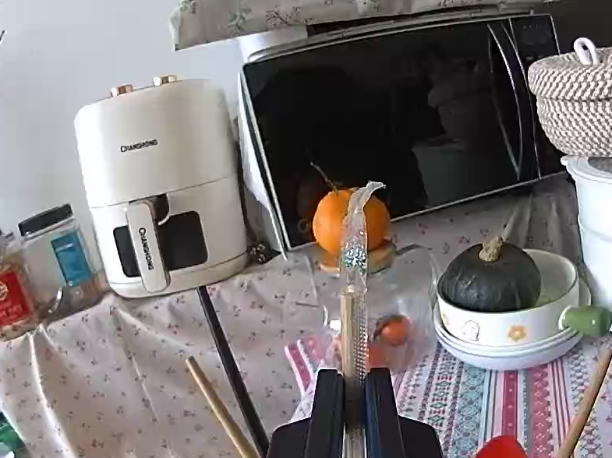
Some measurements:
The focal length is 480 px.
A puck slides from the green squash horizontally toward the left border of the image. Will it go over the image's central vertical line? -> Yes.
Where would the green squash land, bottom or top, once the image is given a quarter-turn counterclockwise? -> Top.
